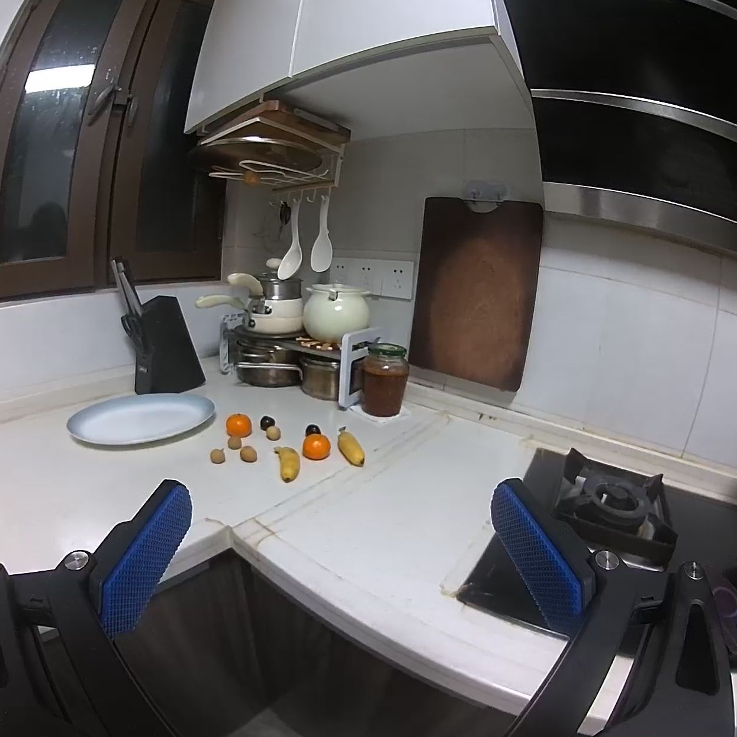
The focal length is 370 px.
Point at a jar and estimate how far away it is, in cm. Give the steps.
Pixel: (386, 366)
Endpoints: (385, 343), (385, 416)
Span in pixels = 416 − 343 = 73 px
Real span ≈ 15.5 cm
Depth = focal length × real span / span in pixels = 370 × 15.5 / 73 = 78.6 cm
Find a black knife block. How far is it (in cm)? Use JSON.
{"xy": [165, 356], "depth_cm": 77.4}
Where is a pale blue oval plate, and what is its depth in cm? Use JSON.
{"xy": [129, 420], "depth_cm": 65.4}
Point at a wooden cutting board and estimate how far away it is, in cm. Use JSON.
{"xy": [478, 273], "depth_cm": 70.4}
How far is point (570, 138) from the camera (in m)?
0.415
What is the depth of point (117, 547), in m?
0.072
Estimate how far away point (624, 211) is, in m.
0.435
